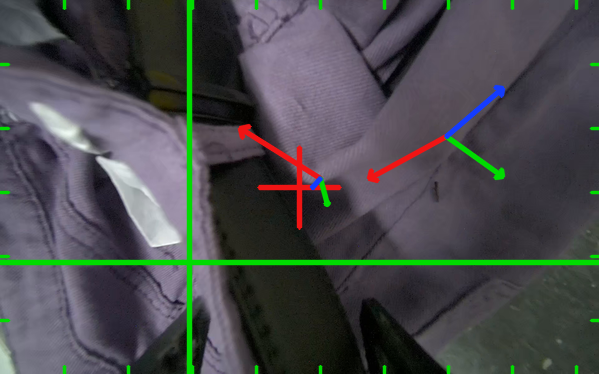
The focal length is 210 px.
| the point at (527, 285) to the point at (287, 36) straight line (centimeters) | 18.4 |
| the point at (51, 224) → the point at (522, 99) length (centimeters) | 26.4 |
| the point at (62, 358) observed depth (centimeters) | 12.3 |
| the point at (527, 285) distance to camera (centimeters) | 12.1 |
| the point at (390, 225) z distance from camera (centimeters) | 12.8 |
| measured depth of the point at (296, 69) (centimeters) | 9.7 |
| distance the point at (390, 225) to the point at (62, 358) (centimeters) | 20.8 |
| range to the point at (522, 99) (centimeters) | 10.4 |
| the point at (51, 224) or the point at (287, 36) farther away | point at (51, 224) |
